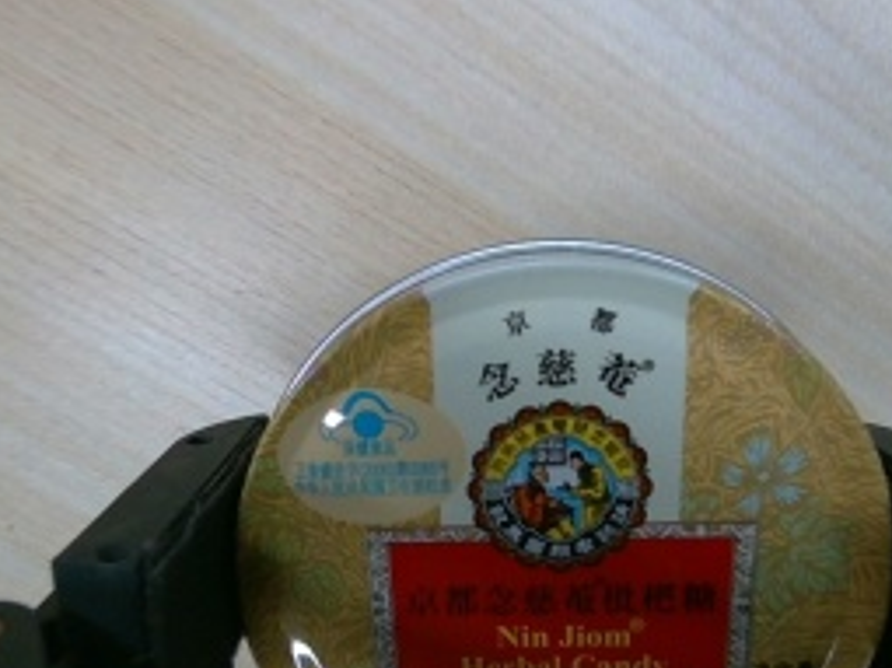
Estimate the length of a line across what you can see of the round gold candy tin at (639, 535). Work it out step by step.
True span ≈ 6.0 cm
Endpoints: (243, 535), (890, 535)
Span in the image = 890 − 243 = 647 px
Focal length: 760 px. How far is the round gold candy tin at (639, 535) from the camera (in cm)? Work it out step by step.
Distance from the camera = focal length × true span / span in the image = 760 × 6.0 / 647 = 7.0 cm
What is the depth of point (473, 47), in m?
0.107
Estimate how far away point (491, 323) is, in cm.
6.6
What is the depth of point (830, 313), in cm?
11.5
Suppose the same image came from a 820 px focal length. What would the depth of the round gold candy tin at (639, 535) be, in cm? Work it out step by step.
Distance from the camera = focal length × true span / span in the image = 820 × 6.0 / 647 = 7.6 cm
